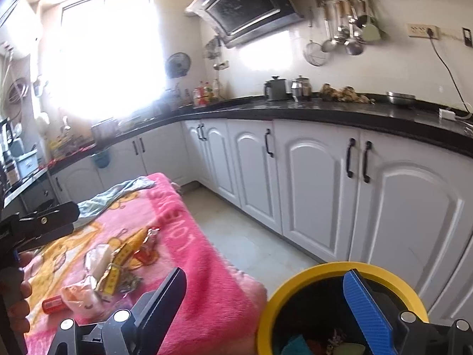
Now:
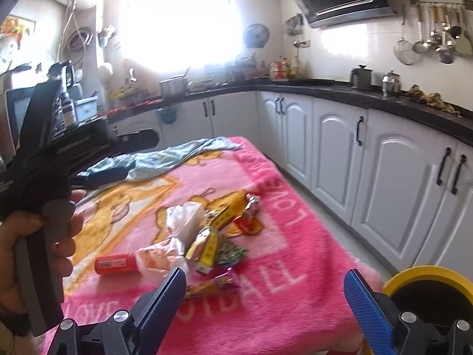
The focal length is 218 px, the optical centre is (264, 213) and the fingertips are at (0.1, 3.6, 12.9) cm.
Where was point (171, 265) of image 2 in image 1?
[82, 297]
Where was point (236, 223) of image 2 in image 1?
[136, 256]
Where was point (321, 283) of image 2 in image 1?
[194, 298]
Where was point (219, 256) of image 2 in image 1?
[123, 286]
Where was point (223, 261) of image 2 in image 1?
[124, 290]
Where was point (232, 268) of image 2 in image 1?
[128, 294]
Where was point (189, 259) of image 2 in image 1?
[97, 291]
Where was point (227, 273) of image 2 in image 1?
[123, 299]
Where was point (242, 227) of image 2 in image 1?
[141, 259]
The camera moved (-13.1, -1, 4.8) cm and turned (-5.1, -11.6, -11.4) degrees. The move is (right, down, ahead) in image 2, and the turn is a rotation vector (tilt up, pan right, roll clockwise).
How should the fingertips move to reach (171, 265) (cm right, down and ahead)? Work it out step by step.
Match in image 1: (82, 297)
Lens distortion: too large to triangulate
Estimated depth ≈ 24.4 cm
Right of the camera ≈ -11.4 cm
Down from the camera ≈ 6.3 cm
Offset = (right, down, depth) − fingertips = (-11.4, 6.3, 24.4) − (0.1, 3.6, 12.9) = (-11.5, 2.7, 11.5) cm
Between the fingers? no
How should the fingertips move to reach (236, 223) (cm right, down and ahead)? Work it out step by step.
Match in image 1: (136, 256)
Lens distortion: too large to triangulate
Estimated depth ≈ 35.8 cm
Right of the camera ≈ -4.7 cm
Down from the camera ≈ 1.5 cm
Offset = (right, down, depth) − fingertips = (-4.7, 1.5, 35.8) − (0.1, 3.6, 12.9) = (-4.8, -2.1, 22.9) cm
Between the fingers? no
